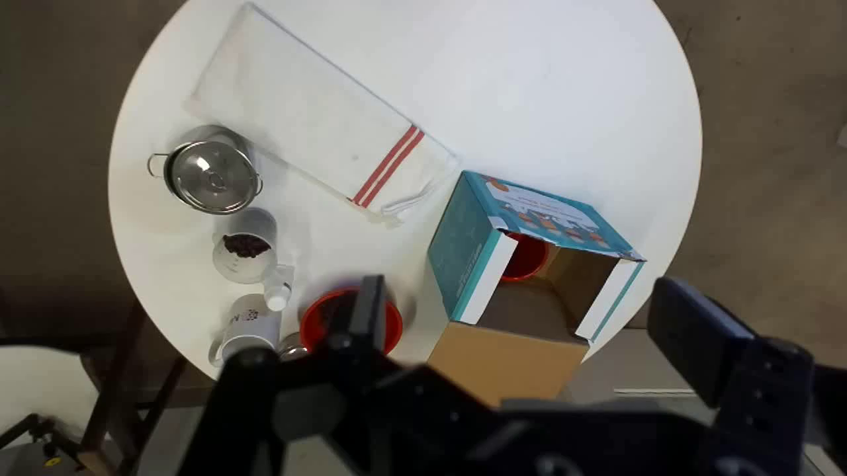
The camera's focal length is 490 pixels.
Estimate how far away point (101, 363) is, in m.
1.39
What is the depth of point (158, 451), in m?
1.74
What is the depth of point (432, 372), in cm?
9.8
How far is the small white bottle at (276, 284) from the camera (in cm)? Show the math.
True size ≈ 7.4 cm
Endpoints: (273, 310), (280, 264)
Apparent size = √((280 - 273)² + (310 - 264)²) = 47 px
Distance = focal length · true size / apparent size = 490 · 7.4 / 47 = 77.1 cm
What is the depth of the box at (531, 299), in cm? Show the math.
True size ≈ 28.6 cm
Endpoints: (433, 237), (592, 339)
Apparent size = √((592 - 433)² + (339 - 237)²) = 189 px
Distance = focal length · true size / apparent size = 490 · 28.6 / 189 = 74.1 cm
